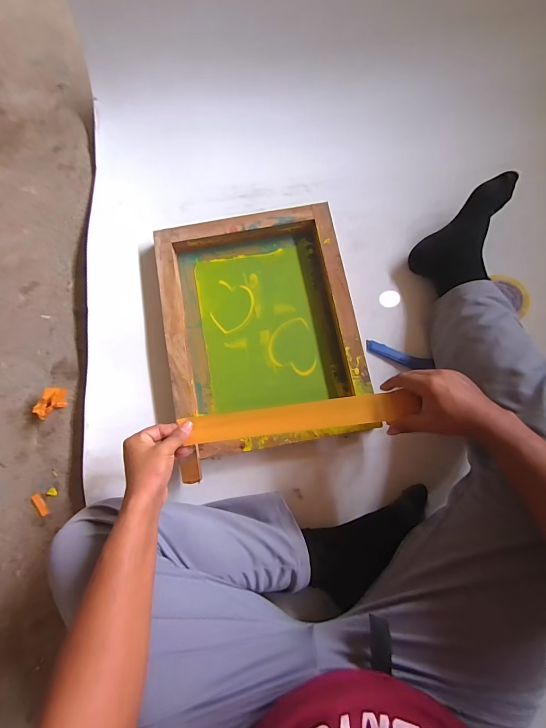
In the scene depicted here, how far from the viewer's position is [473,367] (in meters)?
0.551

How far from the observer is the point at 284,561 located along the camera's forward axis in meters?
0.541

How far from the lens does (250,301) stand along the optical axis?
70.5 centimetres

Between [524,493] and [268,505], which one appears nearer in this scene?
[524,493]

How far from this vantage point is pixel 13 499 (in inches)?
25.60

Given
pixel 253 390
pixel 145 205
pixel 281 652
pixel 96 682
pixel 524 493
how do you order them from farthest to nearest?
pixel 145 205 > pixel 253 390 > pixel 281 652 > pixel 524 493 > pixel 96 682

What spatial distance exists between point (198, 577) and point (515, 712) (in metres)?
0.413

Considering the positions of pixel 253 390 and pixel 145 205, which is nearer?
pixel 253 390

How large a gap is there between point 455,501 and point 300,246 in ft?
1.791

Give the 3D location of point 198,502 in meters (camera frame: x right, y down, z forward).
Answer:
(-0.140, 0.259, 0.622)

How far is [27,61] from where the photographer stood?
0.866 meters

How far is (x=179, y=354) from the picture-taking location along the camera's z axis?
2.126 ft

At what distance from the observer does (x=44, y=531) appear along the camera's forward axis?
0.635 metres

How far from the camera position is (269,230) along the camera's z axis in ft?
2.283

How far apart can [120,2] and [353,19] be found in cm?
52.4

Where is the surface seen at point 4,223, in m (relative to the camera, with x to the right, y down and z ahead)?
(-0.620, -0.325, 0.767)

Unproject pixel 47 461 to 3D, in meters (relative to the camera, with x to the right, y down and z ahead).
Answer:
(-0.446, 0.193, 0.655)

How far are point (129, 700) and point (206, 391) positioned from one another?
0.441 m

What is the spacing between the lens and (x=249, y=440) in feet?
2.007

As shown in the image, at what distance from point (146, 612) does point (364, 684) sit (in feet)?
0.853

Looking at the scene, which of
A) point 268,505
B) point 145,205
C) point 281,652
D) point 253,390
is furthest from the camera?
point 145,205

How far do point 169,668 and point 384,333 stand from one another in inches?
25.21

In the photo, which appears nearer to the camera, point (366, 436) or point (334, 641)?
point (334, 641)
